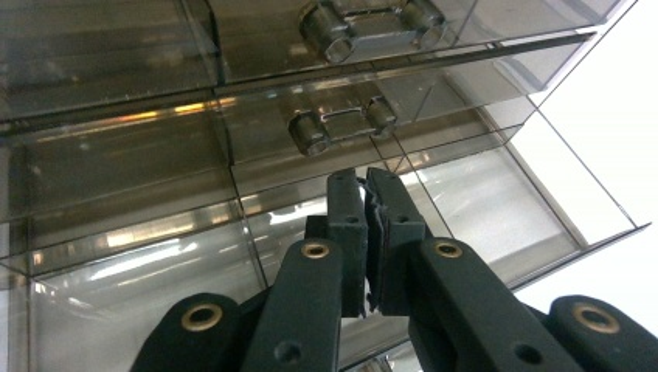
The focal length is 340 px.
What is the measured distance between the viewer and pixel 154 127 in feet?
0.284

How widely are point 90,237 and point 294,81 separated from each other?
0.332ft

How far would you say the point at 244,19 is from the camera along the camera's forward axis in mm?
72

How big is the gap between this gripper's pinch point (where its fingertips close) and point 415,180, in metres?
0.063

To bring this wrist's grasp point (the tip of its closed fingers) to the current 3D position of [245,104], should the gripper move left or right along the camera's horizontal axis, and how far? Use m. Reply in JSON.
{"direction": "left", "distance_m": 0.032}

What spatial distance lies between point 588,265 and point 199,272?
0.174 meters

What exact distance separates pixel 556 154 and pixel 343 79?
0.158 metres

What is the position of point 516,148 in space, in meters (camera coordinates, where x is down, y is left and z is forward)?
(-0.022, -0.106, 0.190)

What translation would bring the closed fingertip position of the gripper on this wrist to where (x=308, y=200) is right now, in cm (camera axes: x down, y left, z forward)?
(-0.1, 1.9, 3.7)

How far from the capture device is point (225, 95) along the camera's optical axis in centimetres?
8.6

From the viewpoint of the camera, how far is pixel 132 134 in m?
0.086

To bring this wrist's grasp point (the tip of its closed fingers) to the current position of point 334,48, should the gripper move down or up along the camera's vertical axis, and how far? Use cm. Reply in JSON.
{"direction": "up", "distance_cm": 3.8}

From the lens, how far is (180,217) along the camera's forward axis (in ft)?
0.446

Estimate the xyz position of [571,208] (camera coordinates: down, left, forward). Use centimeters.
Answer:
(1.1, -12.6, 17.4)

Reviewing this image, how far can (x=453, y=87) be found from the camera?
4.96 inches

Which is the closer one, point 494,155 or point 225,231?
point 225,231

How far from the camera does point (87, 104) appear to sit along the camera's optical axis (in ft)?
0.240

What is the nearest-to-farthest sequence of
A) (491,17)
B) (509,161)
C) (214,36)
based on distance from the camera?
(214,36)
(491,17)
(509,161)

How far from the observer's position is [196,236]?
13.5 centimetres

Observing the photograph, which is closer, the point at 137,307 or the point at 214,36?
the point at 214,36

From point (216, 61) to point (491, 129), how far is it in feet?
0.531

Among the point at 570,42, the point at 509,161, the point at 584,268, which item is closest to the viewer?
the point at 570,42

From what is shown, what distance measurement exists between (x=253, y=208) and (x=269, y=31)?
8.3cm

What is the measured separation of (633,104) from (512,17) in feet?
0.629

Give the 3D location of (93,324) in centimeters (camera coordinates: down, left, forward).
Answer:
(4.7, 8.0, 11.4)

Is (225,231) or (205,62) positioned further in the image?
(225,231)

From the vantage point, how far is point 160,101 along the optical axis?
80 mm
